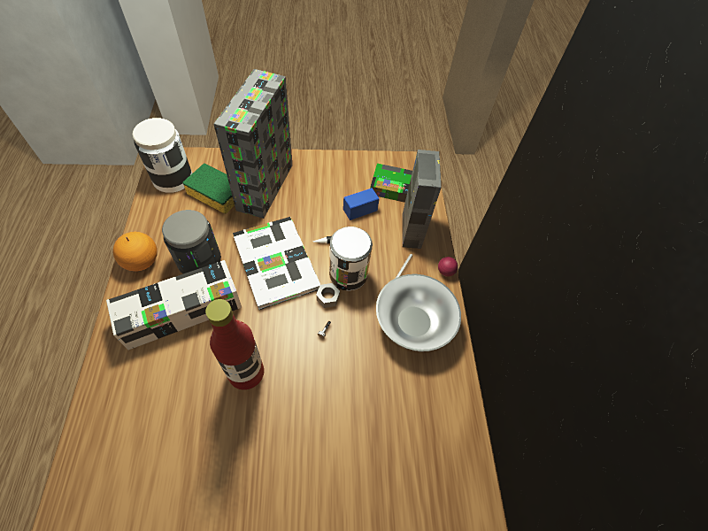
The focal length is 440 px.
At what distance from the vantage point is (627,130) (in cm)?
68.0

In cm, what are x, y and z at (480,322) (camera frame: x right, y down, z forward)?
(38.1, 17.1, 131.1)

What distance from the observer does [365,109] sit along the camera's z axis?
7.394 feet

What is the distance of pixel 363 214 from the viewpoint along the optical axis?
92.6cm

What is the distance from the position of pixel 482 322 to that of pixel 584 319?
512 millimetres

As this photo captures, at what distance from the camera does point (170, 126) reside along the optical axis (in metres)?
0.848

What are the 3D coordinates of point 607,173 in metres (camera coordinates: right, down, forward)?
(0.421, -0.152, 0.727)

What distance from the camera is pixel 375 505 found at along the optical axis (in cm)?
63.9

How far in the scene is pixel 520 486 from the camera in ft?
3.429

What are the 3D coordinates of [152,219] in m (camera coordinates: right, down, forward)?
(-0.411, -0.095, 0.894)

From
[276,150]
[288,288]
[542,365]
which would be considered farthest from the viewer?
[542,365]

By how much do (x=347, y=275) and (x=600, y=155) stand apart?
0.480 meters

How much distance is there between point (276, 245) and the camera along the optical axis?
0.860 m

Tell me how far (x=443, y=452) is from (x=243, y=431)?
315 mm

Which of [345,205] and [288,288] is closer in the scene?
[288,288]

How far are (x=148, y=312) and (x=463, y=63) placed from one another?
182.1 centimetres

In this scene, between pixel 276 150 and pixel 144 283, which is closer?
pixel 144 283

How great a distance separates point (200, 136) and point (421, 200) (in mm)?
1633

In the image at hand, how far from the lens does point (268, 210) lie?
924 mm

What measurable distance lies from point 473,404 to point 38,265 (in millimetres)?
1683

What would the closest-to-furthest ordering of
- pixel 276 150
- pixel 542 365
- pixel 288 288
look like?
pixel 288 288 < pixel 276 150 < pixel 542 365

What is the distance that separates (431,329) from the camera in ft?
2.598
